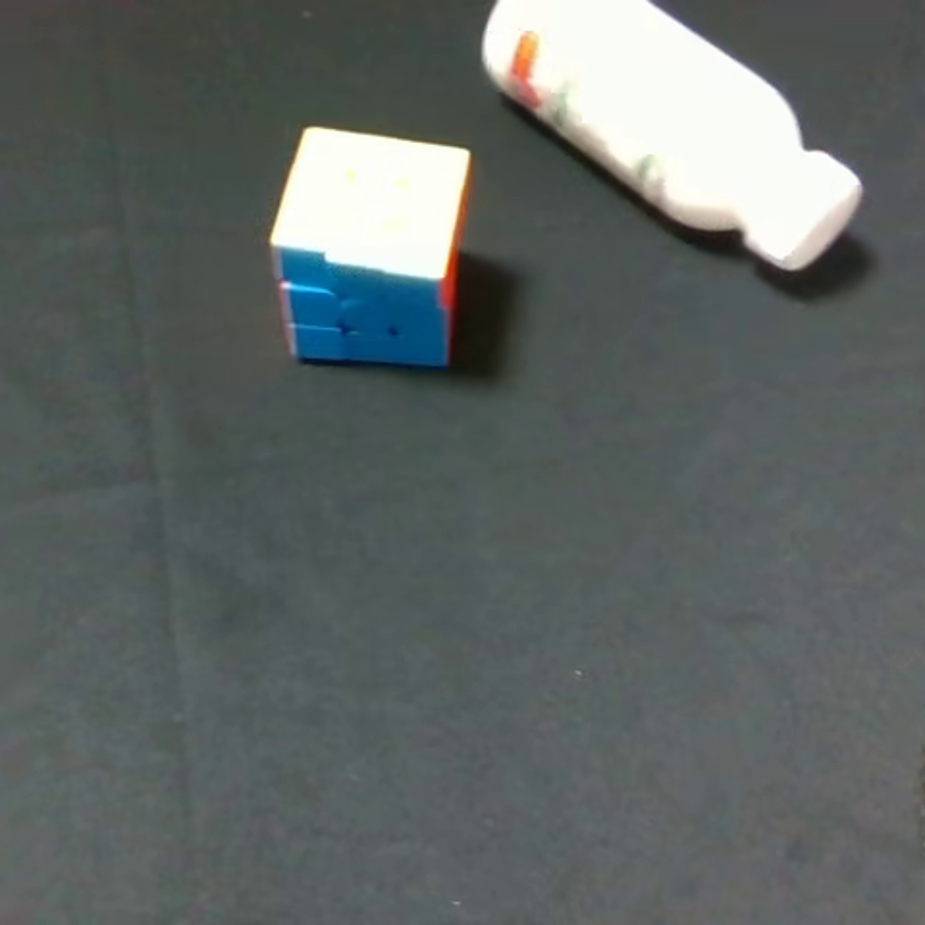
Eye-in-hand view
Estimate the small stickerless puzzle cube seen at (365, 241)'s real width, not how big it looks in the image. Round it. 6 cm.
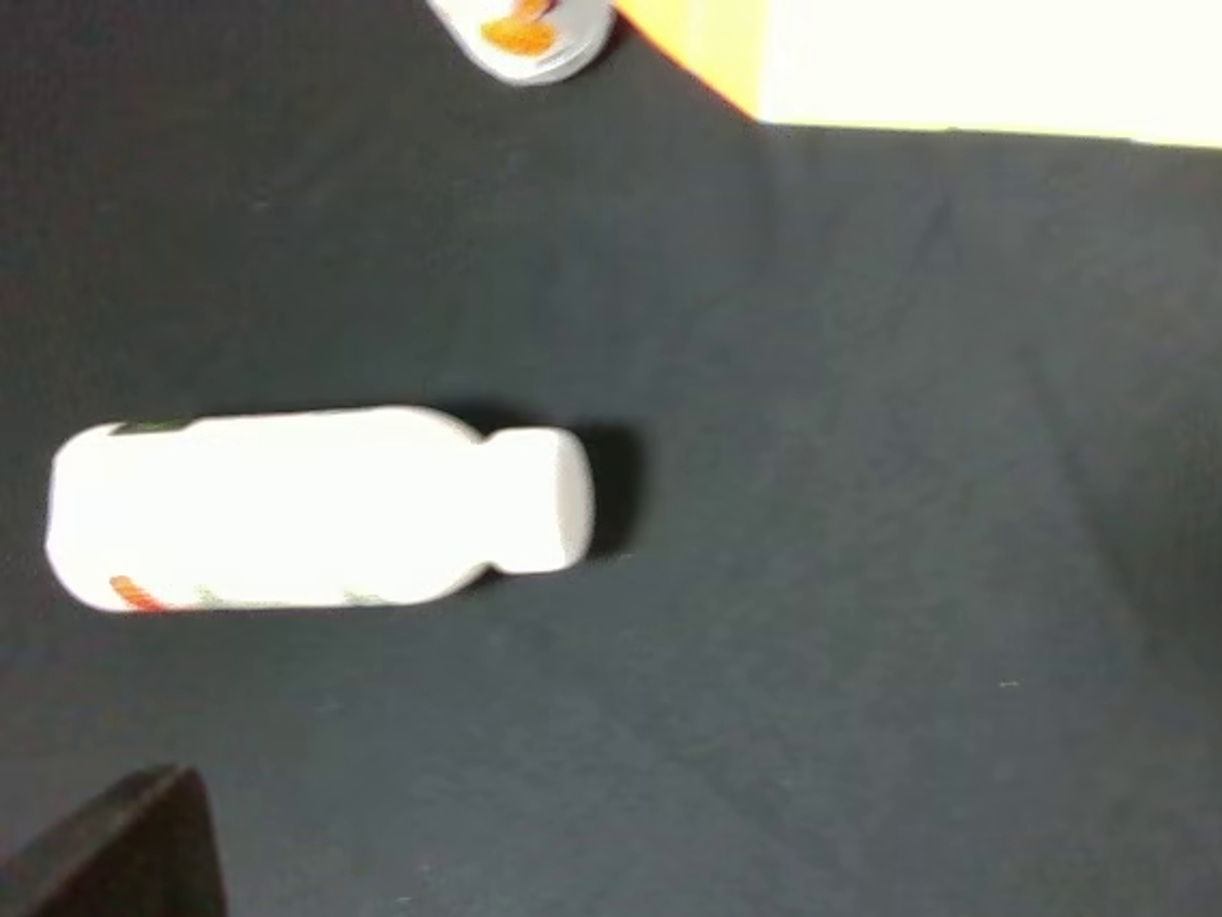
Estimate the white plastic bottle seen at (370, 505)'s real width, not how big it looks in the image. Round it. 6 cm.
